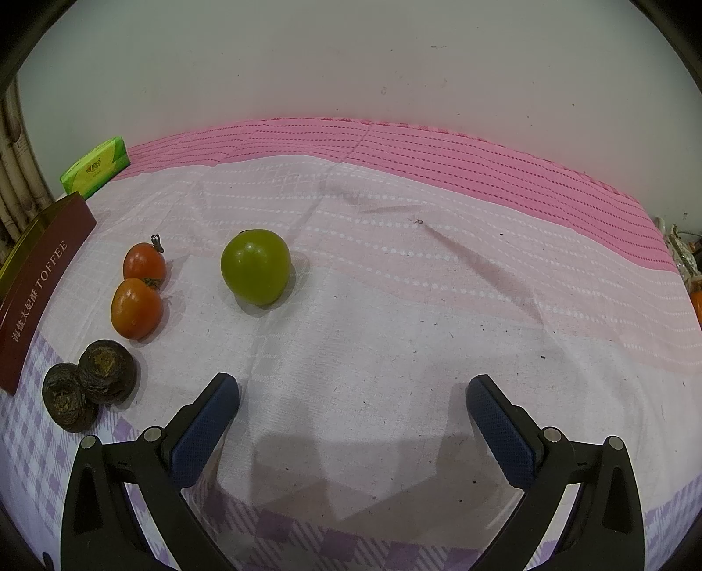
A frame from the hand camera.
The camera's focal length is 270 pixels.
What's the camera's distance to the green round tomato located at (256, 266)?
~0.117 m

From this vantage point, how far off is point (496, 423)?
~0.077 m

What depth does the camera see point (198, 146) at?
~0.294 m

